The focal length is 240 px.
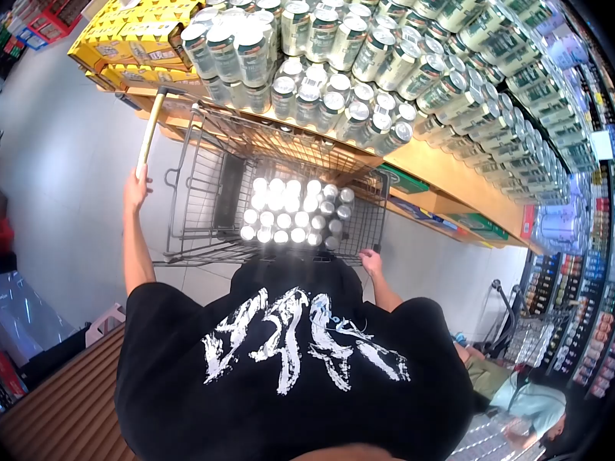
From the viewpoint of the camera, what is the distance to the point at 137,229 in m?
0.42

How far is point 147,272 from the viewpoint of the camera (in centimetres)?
37.9

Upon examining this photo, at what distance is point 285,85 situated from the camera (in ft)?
1.67

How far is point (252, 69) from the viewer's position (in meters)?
0.41

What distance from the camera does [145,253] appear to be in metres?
0.40

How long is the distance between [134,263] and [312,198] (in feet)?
2.13

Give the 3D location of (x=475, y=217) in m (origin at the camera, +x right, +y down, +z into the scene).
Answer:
(0.805, -0.061, 0.918)

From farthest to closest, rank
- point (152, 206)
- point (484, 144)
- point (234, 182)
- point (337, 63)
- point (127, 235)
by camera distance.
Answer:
point (152, 206) > point (234, 182) > point (484, 144) > point (337, 63) > point (127, 235)

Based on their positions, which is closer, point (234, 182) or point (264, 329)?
point (264, 329)

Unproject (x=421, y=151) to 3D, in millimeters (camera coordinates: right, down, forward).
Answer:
(400, -272, 720)

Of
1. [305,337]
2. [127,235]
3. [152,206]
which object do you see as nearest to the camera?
[305,337]

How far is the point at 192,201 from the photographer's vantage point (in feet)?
4.05

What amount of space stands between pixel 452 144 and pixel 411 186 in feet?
1.16

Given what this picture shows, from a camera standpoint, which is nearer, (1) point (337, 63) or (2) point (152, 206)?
(1) point (337, 63)

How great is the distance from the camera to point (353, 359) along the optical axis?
0.28 m

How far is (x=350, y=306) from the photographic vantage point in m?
0.50

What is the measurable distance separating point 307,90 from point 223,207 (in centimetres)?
48.0

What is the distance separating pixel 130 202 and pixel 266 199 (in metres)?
0.51

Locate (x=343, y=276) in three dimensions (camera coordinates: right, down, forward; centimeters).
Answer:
(9.6, 12.2, 61.5)

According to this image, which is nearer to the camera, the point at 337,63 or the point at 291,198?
the point at 337,63

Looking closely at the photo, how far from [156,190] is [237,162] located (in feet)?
3.50

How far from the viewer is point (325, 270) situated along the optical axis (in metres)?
0.60

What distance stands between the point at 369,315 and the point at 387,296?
11.4 cm
